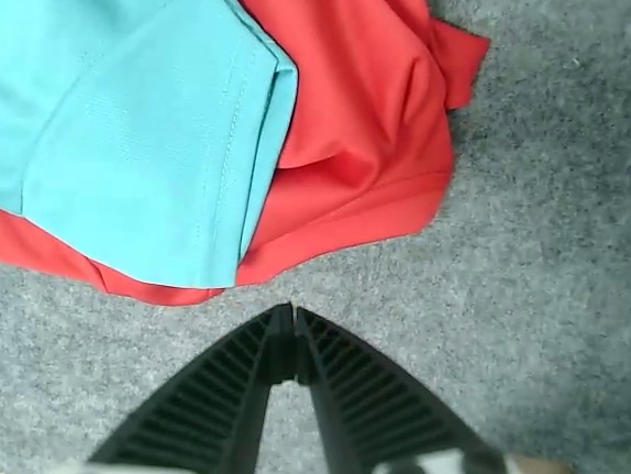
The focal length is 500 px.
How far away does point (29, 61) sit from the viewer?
0.187 meters

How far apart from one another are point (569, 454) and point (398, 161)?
0.174m

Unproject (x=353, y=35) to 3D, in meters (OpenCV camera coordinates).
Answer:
(0.014, -0.075, 0.186)

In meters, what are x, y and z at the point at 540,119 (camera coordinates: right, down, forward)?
(0.103, -0.054, 0.226)

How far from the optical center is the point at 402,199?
0.210 m

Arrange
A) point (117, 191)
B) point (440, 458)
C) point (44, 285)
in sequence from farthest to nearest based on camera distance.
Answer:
1. point (44, 285)
2. point (117, 191)
3. point (440, 458)

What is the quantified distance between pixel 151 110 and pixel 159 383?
157 millimetres

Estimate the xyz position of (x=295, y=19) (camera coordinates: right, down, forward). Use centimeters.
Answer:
(-0.7, -7.7, 17.5)

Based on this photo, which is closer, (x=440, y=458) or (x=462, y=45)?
(x=440, y=458)

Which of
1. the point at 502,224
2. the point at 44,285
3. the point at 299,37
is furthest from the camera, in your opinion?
the point at 44,285

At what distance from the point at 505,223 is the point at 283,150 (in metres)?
0.118

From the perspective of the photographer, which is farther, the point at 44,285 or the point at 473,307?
the point at 44,285

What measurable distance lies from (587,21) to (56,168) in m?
0.233

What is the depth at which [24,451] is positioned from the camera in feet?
0.958

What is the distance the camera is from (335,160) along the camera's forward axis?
187 mm

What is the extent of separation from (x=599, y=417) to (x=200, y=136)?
228mm

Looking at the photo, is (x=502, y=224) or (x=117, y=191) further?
(x=502, y=224)

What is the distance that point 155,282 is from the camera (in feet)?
0.717

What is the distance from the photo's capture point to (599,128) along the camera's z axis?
223mm

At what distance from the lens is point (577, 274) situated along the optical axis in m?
0.234

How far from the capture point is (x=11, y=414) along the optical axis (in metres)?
0.289

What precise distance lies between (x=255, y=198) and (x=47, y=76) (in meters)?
0.089

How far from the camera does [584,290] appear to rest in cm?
23.5
